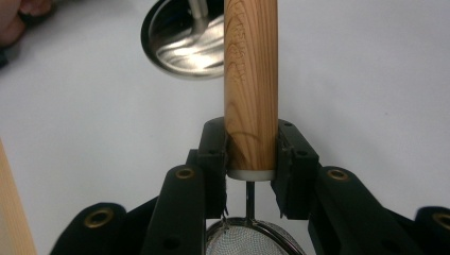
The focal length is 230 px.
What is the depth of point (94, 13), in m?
0.296
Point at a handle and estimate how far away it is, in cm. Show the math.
Position in the image: (251, 14)
Opposite edges: (225, 90), (277, 90)
Size in pixels = 277 - 225 = 52 px
Actual size ~ 2.1 cm
Distance from the camera = focal length * actual size / size in pixels = 230 * 2.1 / 52 = 9.3 cm
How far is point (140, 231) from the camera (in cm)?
6.4
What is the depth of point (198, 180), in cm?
6.9
